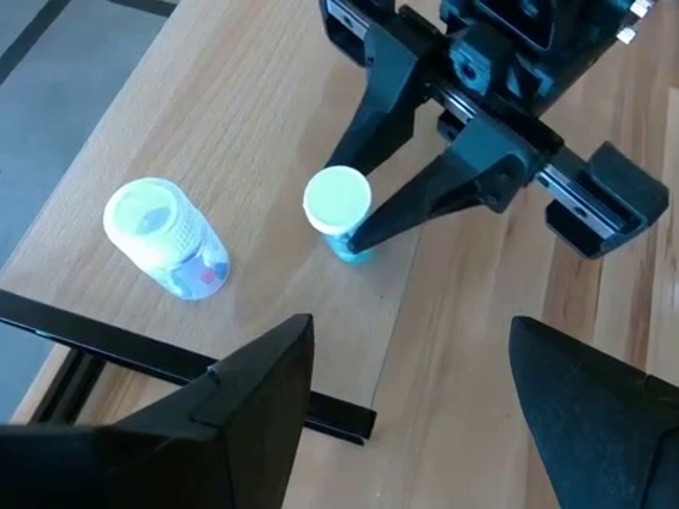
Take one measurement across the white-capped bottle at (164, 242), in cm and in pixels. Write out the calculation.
Real span ≈ 3.2 cm
Edge pixels: (139, 267), (197, 210)
Span in the image = √((197 − 139)² + (267 − 210)²) = 81 px
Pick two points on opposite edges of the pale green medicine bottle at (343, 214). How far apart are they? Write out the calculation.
Real span ≈ 2.5 cm
Edge pixels: (306, 214), (368, 214)
Span in the image = 368 − 306 = 62 px
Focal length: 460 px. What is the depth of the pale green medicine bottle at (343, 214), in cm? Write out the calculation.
Depth = focal length × real span / span in the image = 460 × 2.5 / 62 = 18.5 cm
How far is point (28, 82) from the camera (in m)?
1.458
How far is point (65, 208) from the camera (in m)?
0.239
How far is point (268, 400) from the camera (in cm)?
7.2
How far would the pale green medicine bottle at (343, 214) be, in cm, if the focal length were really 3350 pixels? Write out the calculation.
Depth = focal length × real span / span in the image = 3350 × 2.5 / 62 = 135.1 cm
